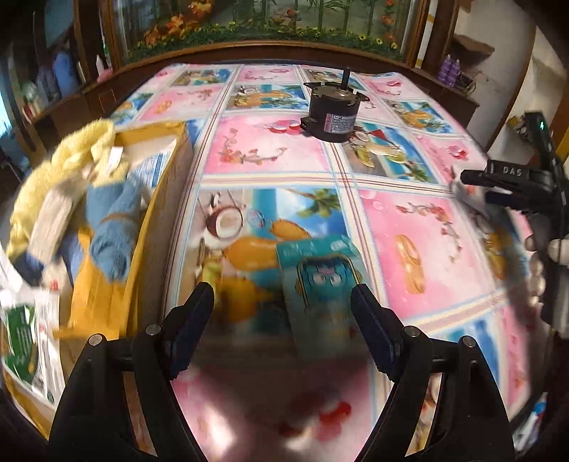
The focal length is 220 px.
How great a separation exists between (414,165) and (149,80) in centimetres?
57.7

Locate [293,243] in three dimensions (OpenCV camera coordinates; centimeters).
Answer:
(0.9, 0.8, 16.5)

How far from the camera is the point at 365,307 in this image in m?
0.092

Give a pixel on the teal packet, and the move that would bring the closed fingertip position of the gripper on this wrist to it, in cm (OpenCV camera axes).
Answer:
[319, 281], offset (2.7, -0.1, 1.8)

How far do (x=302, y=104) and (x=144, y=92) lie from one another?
334 mm

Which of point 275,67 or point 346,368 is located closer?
point 346,368

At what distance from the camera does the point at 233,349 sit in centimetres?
12.0

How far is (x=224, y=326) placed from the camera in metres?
0.128

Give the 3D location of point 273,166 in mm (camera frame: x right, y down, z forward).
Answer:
(-9, -65, 211)

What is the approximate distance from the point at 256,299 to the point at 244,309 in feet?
0.033

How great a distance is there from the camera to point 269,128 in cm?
25.3

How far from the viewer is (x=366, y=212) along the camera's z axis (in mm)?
185

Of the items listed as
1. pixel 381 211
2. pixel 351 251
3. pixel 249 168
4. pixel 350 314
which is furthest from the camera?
pixel 249 168

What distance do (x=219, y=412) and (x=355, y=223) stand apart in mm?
174

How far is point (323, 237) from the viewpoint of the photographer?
169mm

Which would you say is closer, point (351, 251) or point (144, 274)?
point (144, 274)

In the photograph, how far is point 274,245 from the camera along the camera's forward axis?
163 millimetres

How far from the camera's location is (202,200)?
183mm
